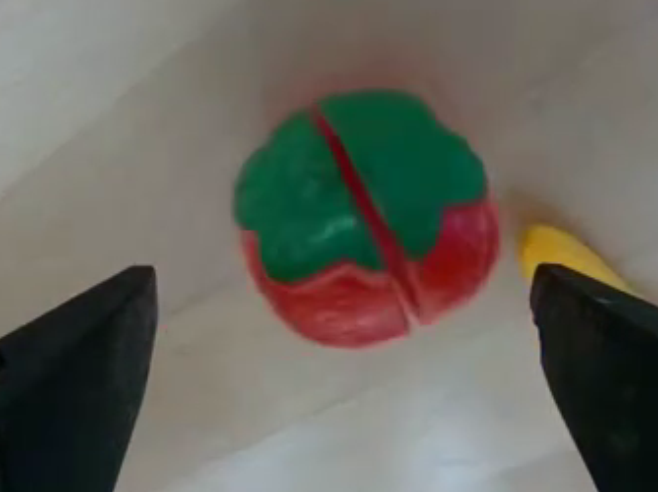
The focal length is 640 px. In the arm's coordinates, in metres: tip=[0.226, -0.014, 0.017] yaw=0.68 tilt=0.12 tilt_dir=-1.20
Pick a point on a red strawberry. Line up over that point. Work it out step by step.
Red strawberry: at (365, 221)
Going straight down, the gripper lands at: (325, 280)
Offset right in the picture ≈ 0.006 m
Offset up in the picture ≈ 0.011 m
Picture right, in the arm's axes = (cos(yaw), sin(yaw)) = (cos(0.68), sin(0.68)) = (0.778, 0.629)
Picture up, in the arm's axes = (-sin(yaw), cos(yaw)) = (-0.629, 0.778)
Move = offset right · picture right + offset up · picture up = 0.006 · (0.778, 0.629) + 0.011 · (-0.629, 0.778) = (-0.002, 0.012) m
New position = tip + move = (0.226, -0.014) + (-0.002, 0.012) = (0.224, -0.002) m
Length of the move = √((-0.002)² + 0.012²) = 0.012 m
Lined up already (within 0.02 m)? 0.012 < 0.02, so yes
